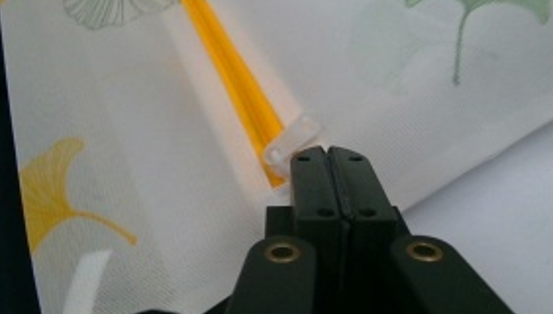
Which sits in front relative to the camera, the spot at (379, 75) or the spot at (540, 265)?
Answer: The spot at (540, 265).
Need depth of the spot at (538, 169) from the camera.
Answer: 16.7cm.
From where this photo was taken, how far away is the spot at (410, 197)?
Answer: 16.1cm.
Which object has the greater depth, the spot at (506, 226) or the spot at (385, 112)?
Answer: The spot at (385, 112).
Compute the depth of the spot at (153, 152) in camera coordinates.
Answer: 18.6cm.
